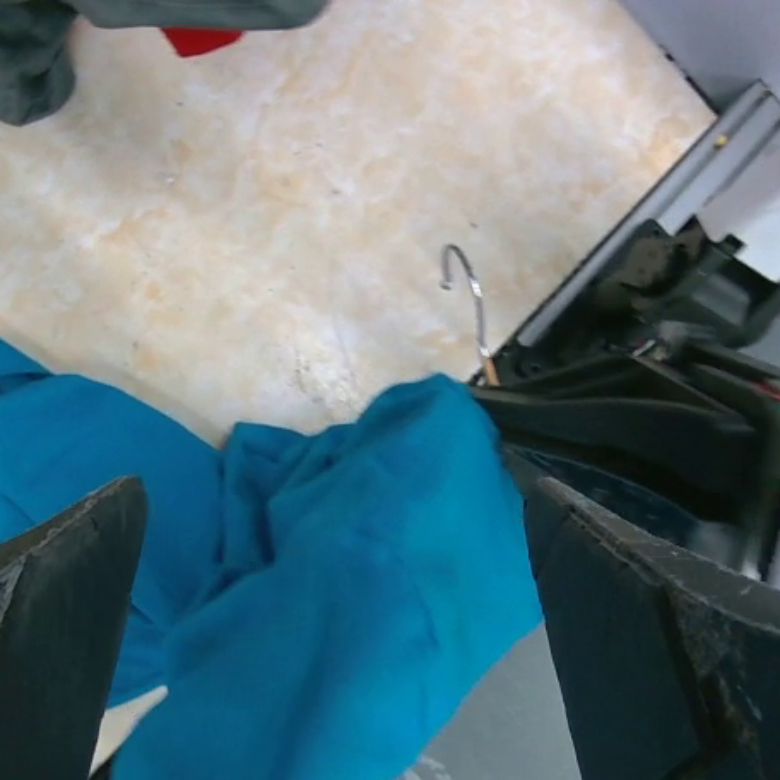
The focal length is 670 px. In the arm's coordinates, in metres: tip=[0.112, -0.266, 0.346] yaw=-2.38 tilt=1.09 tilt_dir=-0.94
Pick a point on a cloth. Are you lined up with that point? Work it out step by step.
Cloth: at (348, 582)
Spot straight below the gripper: (238, 532)
Offset right in the image: about 0.023 m
Offset up in the image: about -0.022 m
Image right, in the arm's axes = (cos(yaw), sin(yaw)) = (cos(-2.38), sin(-2.38)) = (-0.724, -0.690)
Image up, in the arm's axes = (-sin(yaw), cos(yaw)) = (0.690, -0.724)
Move = offset right * image right + offset up * image up = 0.023 * (-0.724, -0.690) + (-0.022) * (0.690, -0.724) = (-0.032, 0.000) m
Goal = tip + move = (0.112, -0.266) + (-0.032, 0.000) = (0.080, -0.266) m
Distance to move = sqrt((-0.032)^2 + 0.000^2) = 0.032 m
Lined up (within 0.02 m)? 0.032 >= 0.02, so no
